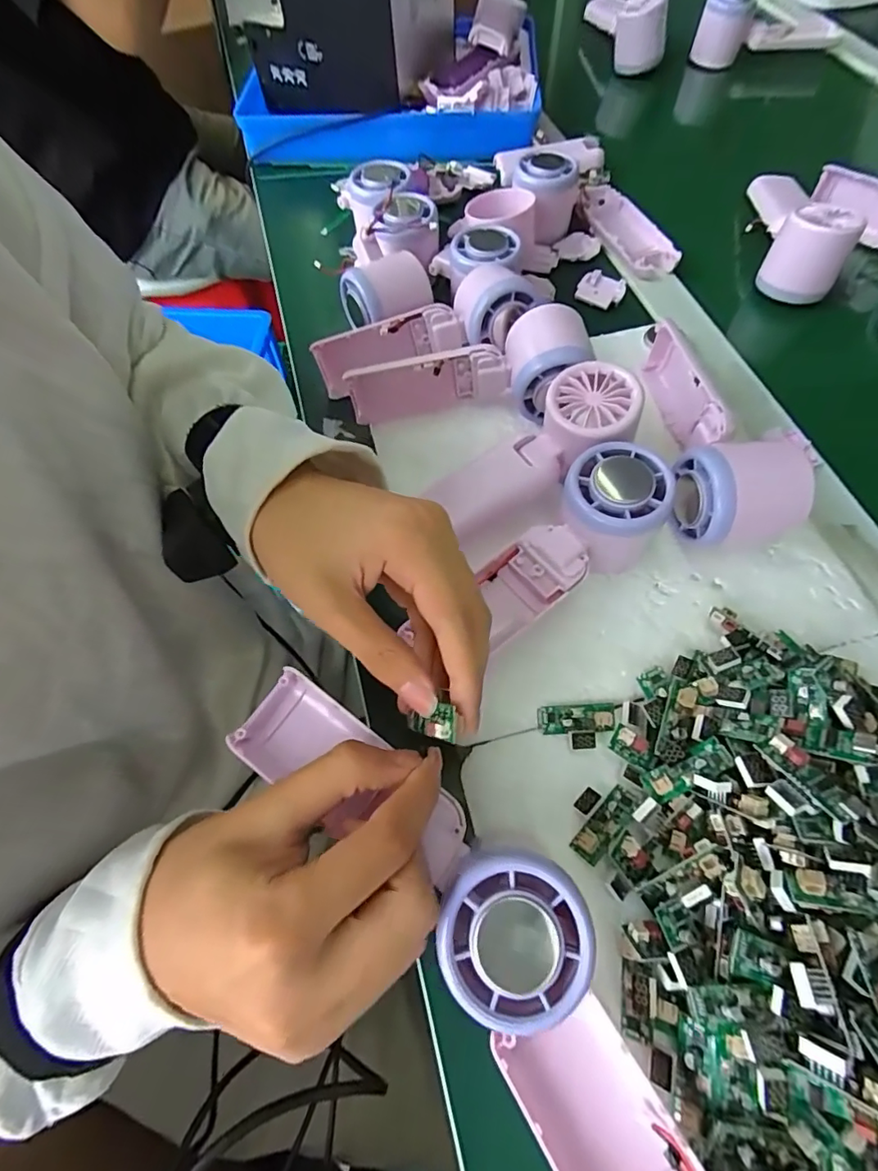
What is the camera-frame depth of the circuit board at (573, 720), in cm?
26.2
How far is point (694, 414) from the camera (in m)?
0.28
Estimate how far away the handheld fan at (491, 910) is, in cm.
20.4
